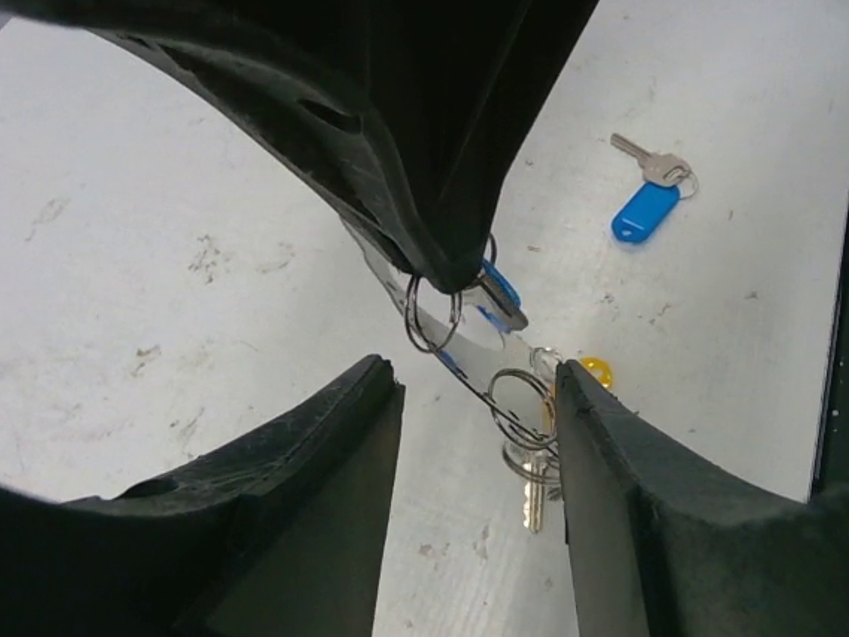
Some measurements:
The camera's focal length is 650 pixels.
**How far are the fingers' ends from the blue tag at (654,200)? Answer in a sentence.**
It measures 9.4 inches.

